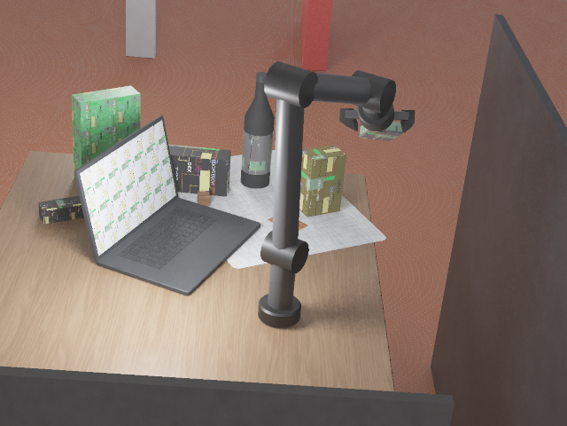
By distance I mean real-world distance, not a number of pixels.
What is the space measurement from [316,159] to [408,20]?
3694 mm

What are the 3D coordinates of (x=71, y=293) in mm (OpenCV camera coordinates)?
(-450, 170, 2157)

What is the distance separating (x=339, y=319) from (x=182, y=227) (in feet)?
1.576

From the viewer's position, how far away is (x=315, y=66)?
16.813 ft

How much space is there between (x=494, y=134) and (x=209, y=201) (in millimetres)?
715

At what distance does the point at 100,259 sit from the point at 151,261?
11.3cm

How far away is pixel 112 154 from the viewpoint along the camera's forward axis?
2275 mm

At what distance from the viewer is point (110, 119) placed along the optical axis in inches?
99.11

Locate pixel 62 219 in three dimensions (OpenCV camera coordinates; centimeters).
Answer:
(-52.4, 1.6, 241.0)

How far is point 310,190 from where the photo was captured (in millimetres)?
2482

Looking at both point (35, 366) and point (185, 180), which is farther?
point (185, 180)

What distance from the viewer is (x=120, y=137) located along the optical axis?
255.7 cm

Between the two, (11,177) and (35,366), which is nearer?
(35,366)

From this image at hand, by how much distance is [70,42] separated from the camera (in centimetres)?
522.7

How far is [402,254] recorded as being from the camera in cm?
363.9

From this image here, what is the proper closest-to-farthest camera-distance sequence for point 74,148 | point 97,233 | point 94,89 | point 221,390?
point 221,390
point 97,233
point 74,148
point 94,89

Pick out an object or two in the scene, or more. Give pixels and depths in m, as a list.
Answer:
- laptop [153, 216]: 2.439 m
- bottle [258, 138]: 2.559 m

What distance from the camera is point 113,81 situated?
15.821 feet
